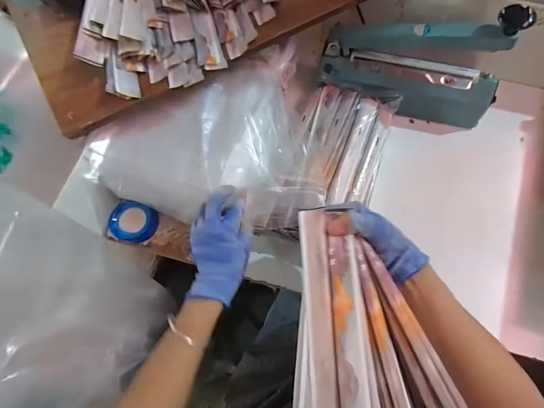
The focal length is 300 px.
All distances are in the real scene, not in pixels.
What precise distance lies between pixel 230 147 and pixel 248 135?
0.032 meters

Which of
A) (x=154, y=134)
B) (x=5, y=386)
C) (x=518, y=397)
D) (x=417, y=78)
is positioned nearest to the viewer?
(x=518, y=397)

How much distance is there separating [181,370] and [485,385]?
31.9 cm

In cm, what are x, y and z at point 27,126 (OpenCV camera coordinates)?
(-54.6, -17.3, 76.6)

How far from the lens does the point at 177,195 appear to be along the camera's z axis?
0.459 meters

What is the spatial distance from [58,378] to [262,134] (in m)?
0.398

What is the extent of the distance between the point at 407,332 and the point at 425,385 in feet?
0.162

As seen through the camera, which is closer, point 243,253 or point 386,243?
point 386,243

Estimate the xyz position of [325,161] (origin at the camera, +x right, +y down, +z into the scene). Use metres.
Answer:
(0.089, -0.067, 0.486)

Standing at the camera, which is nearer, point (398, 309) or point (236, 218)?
point (398, 309)

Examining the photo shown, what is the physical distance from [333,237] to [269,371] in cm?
24.5

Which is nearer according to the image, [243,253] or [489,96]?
[243,253]

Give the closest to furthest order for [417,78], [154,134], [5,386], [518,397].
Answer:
1. [518,397]
2. [5,386]
3. [154,134]
4. [417,78]

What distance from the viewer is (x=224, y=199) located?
1.338ft

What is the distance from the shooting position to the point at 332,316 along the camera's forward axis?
0.959ft

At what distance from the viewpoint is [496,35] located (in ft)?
1.352

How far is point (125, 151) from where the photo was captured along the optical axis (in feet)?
1.520

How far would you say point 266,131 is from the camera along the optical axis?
0.472 metres

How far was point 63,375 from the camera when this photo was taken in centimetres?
38.4

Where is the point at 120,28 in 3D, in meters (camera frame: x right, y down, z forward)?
(-0.192, -0.226, 0.426)

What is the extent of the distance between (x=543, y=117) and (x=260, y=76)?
0.542 meters

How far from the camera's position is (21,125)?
2.558 ft

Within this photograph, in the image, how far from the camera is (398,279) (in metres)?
0.330
